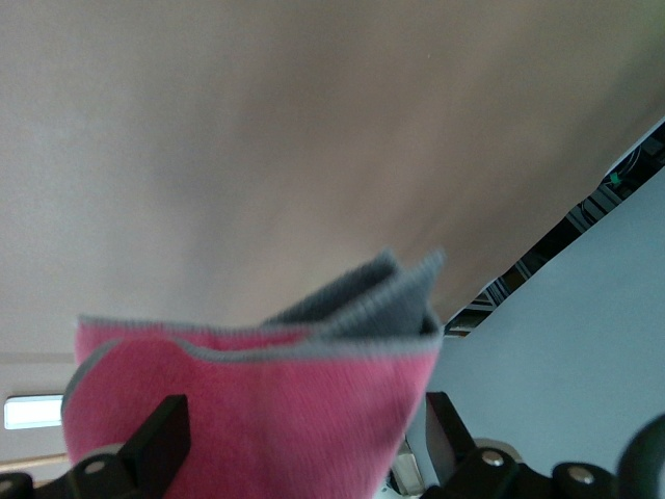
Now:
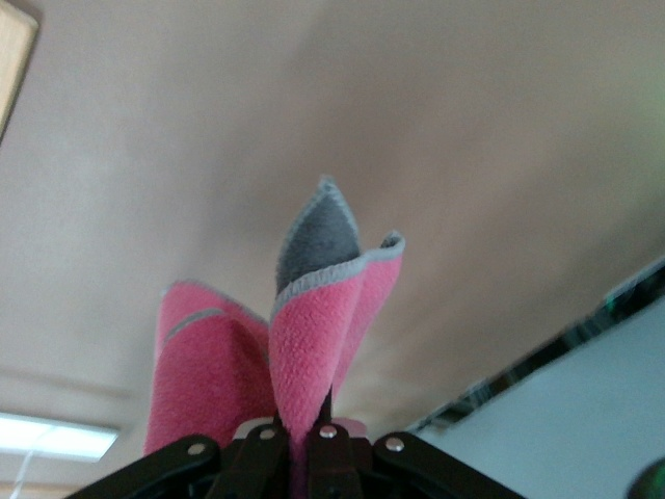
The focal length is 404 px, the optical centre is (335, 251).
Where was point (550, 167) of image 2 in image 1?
[532, 42]
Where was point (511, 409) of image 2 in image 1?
[526, 303]
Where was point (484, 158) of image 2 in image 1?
[459, 45]
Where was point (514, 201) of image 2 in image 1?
[499, 87]
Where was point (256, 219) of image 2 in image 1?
[232, 162]
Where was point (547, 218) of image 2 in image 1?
[536, 101]
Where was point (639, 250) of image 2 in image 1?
[639, 116]
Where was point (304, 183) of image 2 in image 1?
[273, 112]
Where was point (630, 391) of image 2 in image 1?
[641, 263]
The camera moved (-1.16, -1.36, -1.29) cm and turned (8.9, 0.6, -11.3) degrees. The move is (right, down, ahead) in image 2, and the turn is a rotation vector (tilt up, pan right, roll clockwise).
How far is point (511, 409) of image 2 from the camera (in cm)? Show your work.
Match in image 1: (526, 303)
Lens distortion: small
With the camera's turn undone = (526, 303) rotated by (-8.9, -0.6, 11.3) degrees = (508, 406)
Parallax in x = 508 - 511 = -3 px, too small to triangulate
Estimated depth ≈ 81.1 cm
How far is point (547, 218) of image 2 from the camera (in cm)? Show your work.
Match in image 1: (536, 101)
Lens distortion: small
With the camera's turn undone = (536, 101) rotated by (-8.9, -0.6, 11.3) degrees = (542, 209)
Parallax in y = 209 - 218 = -9 px, too small to triangulate
Estimated depth ≈ 53.9 cm
